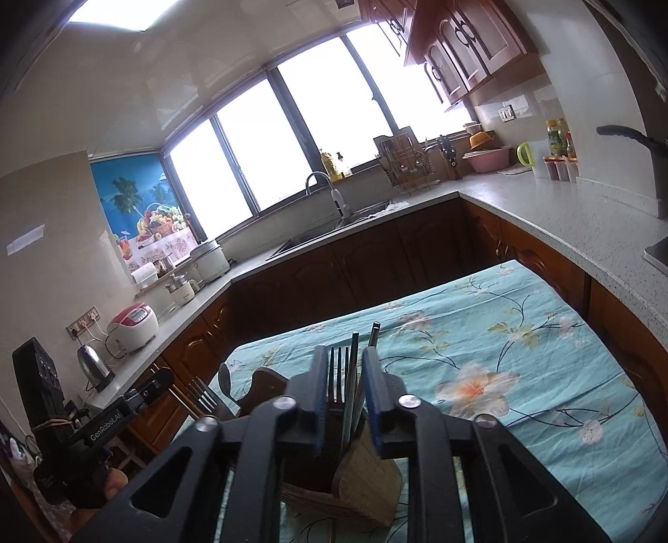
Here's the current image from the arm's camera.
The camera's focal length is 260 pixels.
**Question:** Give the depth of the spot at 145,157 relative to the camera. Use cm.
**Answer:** 166.3 cm

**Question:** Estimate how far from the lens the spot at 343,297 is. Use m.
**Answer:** 1.450 m

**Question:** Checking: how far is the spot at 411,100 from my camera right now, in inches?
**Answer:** 58.6 in

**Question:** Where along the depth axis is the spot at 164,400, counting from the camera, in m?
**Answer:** 0.861 m

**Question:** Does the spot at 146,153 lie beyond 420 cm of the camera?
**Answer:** No

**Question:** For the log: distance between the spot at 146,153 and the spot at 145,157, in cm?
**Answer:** 6.0 cm

